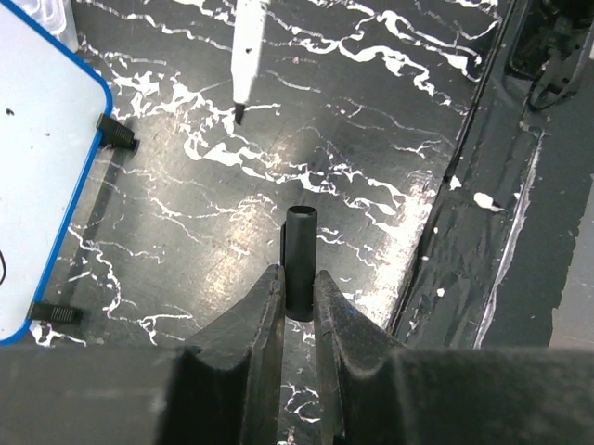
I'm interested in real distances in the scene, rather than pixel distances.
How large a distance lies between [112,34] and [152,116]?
0.092 m

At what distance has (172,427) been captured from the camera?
1.33 inches

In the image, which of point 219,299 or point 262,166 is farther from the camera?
point 262,166

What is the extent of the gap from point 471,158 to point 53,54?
0.336m

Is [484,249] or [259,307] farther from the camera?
[484,249]

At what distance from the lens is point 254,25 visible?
4.57 inches

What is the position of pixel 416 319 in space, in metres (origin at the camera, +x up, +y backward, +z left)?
(-0.078, -0.320, -0.096)

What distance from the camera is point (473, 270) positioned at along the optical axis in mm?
330

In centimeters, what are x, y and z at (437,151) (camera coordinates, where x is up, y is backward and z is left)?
(6.3, -35.2, -12.4)

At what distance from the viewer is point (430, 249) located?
333mm

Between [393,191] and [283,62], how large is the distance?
0.154m

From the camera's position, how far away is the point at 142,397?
30 millimetres

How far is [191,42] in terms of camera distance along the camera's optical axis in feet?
1.212

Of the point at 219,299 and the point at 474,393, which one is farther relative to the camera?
the point at 219,299

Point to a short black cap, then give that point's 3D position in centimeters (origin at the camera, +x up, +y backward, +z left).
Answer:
[299,264], at (-1.5, -14.0, -0.1)

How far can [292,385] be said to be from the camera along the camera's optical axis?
0.995 ft

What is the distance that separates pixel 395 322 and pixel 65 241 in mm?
273

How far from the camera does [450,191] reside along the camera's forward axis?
34.6 centimetres
